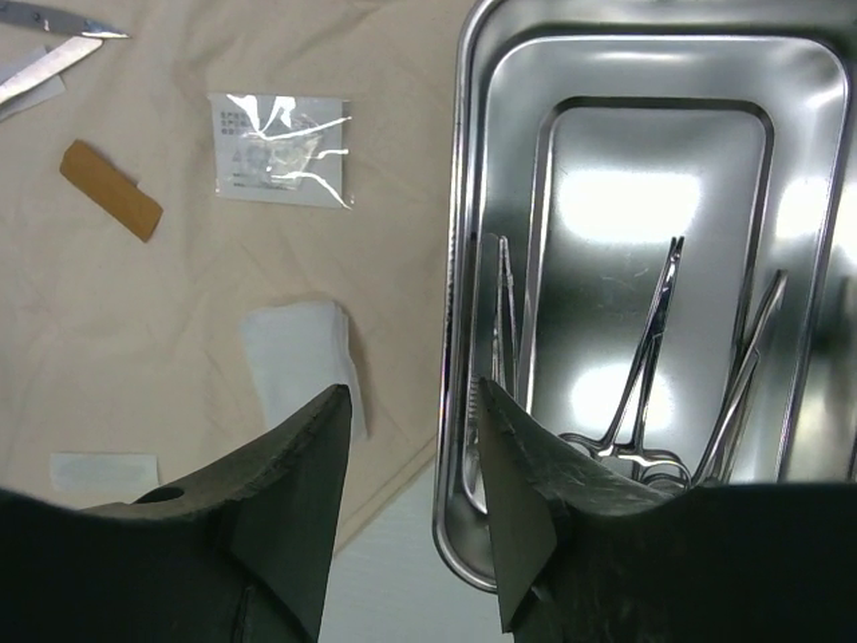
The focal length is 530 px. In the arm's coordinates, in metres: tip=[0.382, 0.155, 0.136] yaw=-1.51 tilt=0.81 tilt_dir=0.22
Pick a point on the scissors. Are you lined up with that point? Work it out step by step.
Scissors: pixel (90, 34)
Where the gripper would land, going straight down: (446, 360)
Gap right in the picture ≈ -0.177 m
Gap up in the picture ≈ 0.155 m
Picture right, in the arm's axes = (cos(yaw), sin(yaw)) = (cos(-1.51), sin(-1.51)) = (0.061, -0.998)
Picture up, in the arm's axes = (-sin(yaw), cos(yaw)) = (0.998, 0.061)
Move = gap right × picture right + gap up × picture up = -0.177 × (0.061, -0.998) + 0.155 × (0.998, 0.061) = (0.144, 0.186) m
New position = tip + move = (0.382, 0.155) + (0.144, 0.186) = (0.526, 0.341) m
Length of the move = √(0.144² + 0.186²) = 0.235 m
Lined up (within 0.02 m)? 0.235 ≥ 0.02, so no
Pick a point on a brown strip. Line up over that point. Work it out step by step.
Brown strip: pixel (85, 168)
Where the gripper would land, going straight down: (446, 360)
Gap right in the picture ≈ -0.189 m
Gap up in the picture ≈ 0.092 m
Picture right, in the arm's axes = (cos(yaw), sin(yaw)) = (cos(-1.51), sin(-1.51)) = (0.061, -0.998)
Picture up, in the arm's axes = (-sin(yaw), cos(yaw)) = (0.998, 0.061)
Move = gap right × picture right + gap up × picture up = -0.189 × (0.061, -0.998) + 0.092 × (0.998, 0.061) = (0.080, 0.194) m
New position = tip + move = (0.382, 0.155) + (0.080, 0.194) = (0.462, 0.349) m
Length of the move = √(0.080² + 0.194²) = 0.210 m
Lined up to begin with (within 0.02 m)? 0.210 ≥ 0.02, so no
